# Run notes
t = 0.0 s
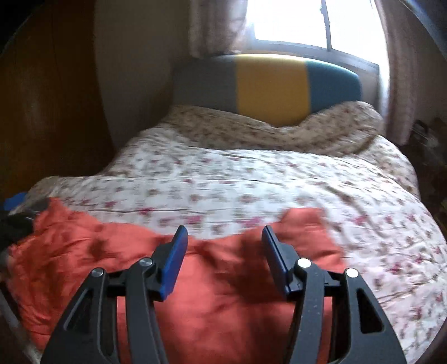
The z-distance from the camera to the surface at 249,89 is 758 millimeters.
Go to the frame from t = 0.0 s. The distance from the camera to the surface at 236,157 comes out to 532 millimeters.
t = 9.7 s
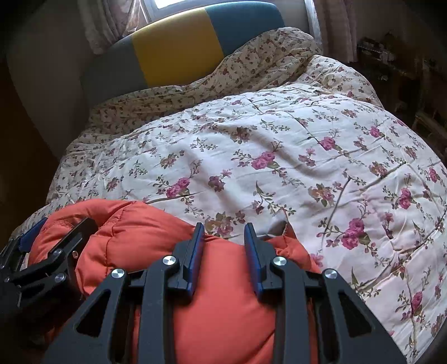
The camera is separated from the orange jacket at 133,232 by 98 millimeters.
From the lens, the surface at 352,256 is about 98 millimeters away.
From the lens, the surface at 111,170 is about 255 millimeters away.
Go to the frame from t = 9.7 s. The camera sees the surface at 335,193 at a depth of 136 millimeters.
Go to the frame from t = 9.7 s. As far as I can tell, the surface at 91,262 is 75 millimeters from the camera.
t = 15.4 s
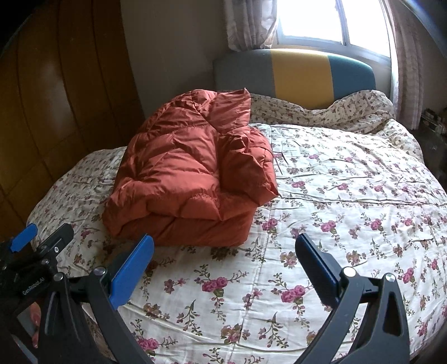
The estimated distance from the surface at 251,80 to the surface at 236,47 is 350 millimeters.
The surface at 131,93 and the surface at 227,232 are 1803 millimeters apart.
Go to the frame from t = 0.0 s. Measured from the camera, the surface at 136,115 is 1289 millimeters away.
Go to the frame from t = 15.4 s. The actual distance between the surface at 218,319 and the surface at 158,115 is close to 360 millimeters.
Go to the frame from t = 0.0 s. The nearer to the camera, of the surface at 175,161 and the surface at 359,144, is the surface at 175,161.
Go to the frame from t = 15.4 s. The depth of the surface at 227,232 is 226 millimeters.
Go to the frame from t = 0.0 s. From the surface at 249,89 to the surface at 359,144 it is 640 millimeters.
